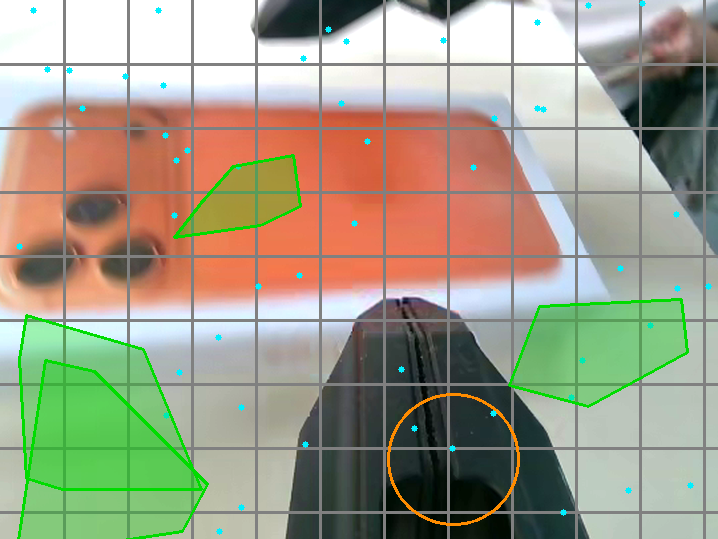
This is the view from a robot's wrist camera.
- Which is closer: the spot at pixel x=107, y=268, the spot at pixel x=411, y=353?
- The spot at pixel x=411, y=353.
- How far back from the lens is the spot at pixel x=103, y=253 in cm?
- Maybe 14.2cm.
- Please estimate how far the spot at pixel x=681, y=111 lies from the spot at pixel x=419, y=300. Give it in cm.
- That's roughly 103.9cm.
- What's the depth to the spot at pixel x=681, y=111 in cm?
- Its depth is about 92.1cm.
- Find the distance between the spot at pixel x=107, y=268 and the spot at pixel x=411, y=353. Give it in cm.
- About 10.2cm, straight-line.
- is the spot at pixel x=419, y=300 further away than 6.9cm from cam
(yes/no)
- Yes.
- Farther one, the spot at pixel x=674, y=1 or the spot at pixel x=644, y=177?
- The spot at pixel x=674, y=1, I'd say.
